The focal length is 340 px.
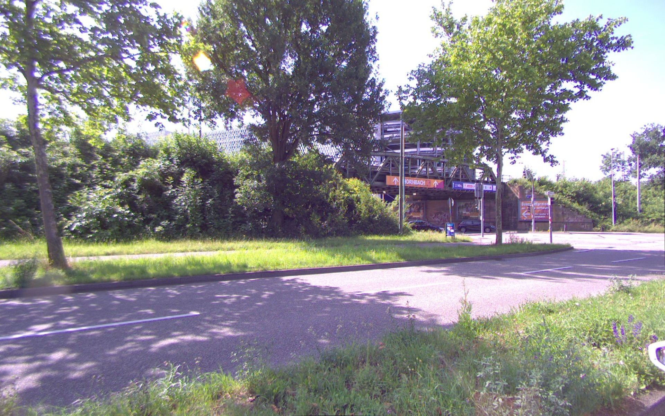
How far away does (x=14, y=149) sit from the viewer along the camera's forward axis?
19.2m

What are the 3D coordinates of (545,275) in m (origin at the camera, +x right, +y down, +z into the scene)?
(5.53, 1.64, 8.96)

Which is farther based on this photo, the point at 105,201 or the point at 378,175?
the point at 378,175

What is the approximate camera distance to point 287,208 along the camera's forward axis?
23.1m

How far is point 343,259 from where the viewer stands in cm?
1088

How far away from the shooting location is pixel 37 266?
7951mm

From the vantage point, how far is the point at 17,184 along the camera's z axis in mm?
18389

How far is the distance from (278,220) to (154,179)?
25.9ft

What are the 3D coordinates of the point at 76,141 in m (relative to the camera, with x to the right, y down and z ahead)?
(-16.91, -4.33, 22.33)

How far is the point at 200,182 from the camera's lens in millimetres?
22016

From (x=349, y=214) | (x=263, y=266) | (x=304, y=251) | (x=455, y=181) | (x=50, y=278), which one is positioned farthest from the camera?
(x=455, y=181)

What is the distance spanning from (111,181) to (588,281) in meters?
22.6

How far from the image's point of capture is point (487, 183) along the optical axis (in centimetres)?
4694

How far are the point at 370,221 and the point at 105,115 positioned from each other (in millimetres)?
18086

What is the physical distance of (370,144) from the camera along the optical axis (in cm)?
2170

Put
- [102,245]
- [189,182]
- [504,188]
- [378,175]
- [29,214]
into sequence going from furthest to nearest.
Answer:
1. [504,188]
2. [378,175]
3. [189,182]
4. [29,214]
5. [102,245]

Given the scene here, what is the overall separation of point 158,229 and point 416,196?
42.2m

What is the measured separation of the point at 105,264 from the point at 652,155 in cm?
7852

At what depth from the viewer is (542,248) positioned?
16.8m

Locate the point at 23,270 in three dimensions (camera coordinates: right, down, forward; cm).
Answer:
(-643, 120, 703)

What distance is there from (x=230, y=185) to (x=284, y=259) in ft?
54.4

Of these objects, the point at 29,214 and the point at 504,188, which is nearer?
the point at 29,214
